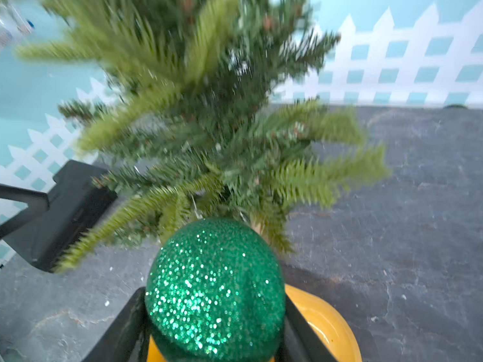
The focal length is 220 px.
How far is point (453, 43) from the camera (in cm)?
38.6
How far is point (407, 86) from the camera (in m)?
0.462
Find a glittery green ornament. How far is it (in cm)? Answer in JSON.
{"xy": [215, 293], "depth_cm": 7.1}
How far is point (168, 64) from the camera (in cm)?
11.8
